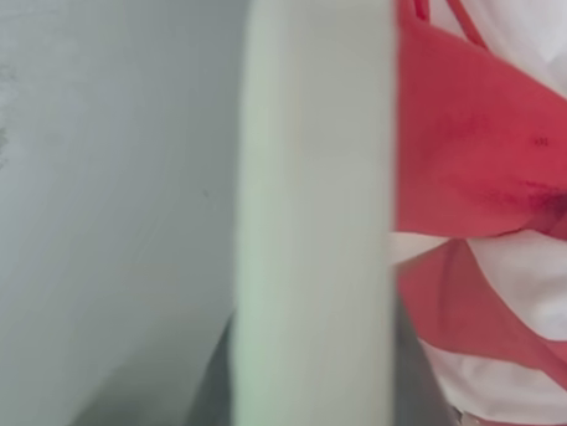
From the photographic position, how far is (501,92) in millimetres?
159

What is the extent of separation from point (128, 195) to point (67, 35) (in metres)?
0.054

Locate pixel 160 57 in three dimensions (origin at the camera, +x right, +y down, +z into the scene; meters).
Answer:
(-0.039, -0.049, 0.196)

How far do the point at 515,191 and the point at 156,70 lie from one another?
117 millimetres

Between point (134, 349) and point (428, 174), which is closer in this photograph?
point (428, 174)

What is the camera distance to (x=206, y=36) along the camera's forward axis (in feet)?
0.637

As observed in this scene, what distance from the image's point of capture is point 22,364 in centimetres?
23.0

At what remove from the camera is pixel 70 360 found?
23.2 cm

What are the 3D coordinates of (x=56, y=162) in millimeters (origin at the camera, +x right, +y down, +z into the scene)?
(-74, -17, 205)

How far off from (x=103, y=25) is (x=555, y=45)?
5.38 inches

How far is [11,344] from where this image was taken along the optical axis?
0.743ft

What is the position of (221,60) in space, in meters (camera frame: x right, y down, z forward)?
(-0.020, -0.049, 0.198)

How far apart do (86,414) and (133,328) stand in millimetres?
43

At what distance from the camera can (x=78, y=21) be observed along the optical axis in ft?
0.624

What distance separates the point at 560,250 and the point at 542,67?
54 millimetres

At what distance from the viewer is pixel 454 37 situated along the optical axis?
0.157 meters

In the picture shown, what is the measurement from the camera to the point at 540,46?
0.176 metres

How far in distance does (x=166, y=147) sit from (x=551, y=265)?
12.6 cm

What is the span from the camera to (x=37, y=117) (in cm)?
20.0
